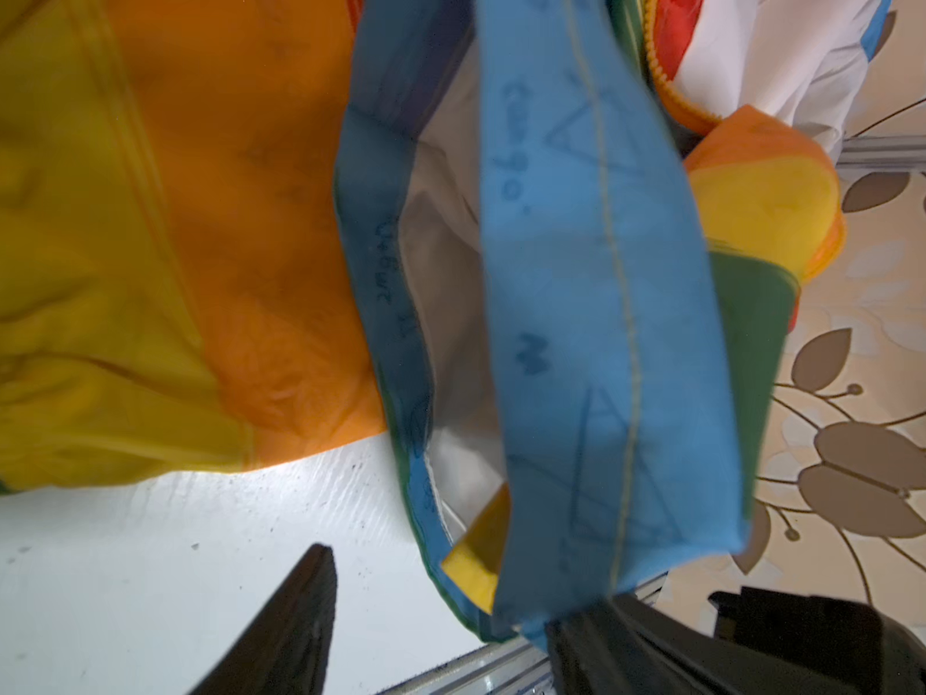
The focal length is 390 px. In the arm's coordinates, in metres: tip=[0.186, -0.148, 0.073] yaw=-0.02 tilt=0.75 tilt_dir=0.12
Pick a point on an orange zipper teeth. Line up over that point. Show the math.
Orange zipper teeth: at (693, 117)
Going straight down, the gripper lands at: (437, 571)
Gap right in the picture ~ 0.172 m
Gap up in the picture ~ 0.109 m
Picture right, in the arm's axes = (cos(yaw), sin(yaw)) = (cos(-0.02), sin(-0.02)) = (1.000, -0.020)
Picture up, in the arm's axes = (-sin(yaw), cos(yaw)) = (0.020, 1.000)
Move = gap right * picture right + gap up * picture up = 0.172 * (1.000, -0.020) + 0.109 * (0.020, 1.000) = (0.174, 0.106) m
Target = tip + move = (0.186, -0.148) + (0.174, 0.106) = (0.360, -0.042) m
Length of the move = sqrt(0.174**2 + 0.106**2) = 0.204 m
Lined up before the move (within 0.02 m)? 0.204 >= 0.02, so no
